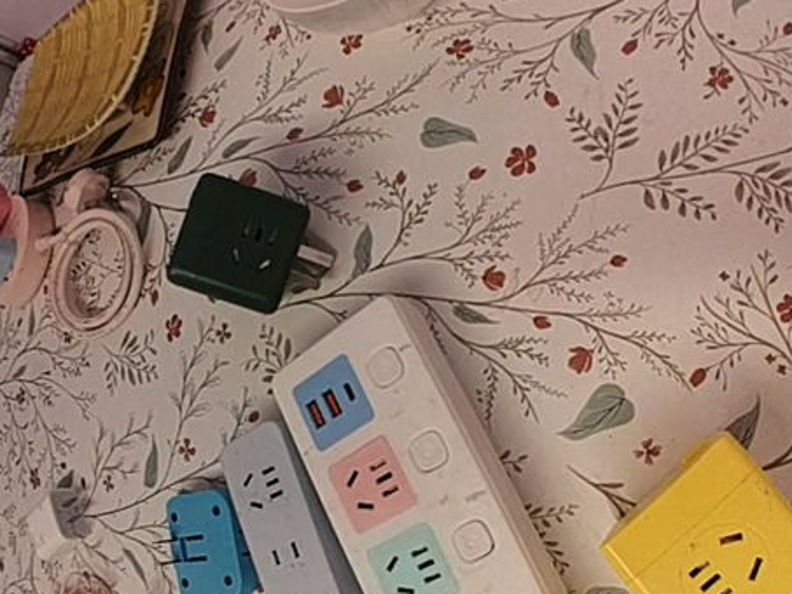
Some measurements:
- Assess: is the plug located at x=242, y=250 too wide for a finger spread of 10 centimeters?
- no
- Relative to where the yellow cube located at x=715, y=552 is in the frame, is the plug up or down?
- up
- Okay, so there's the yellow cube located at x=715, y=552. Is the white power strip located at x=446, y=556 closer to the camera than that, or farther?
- farther
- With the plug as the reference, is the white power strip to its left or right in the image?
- right
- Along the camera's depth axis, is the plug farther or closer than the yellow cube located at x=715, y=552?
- farther
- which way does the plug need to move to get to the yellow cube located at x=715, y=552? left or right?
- right
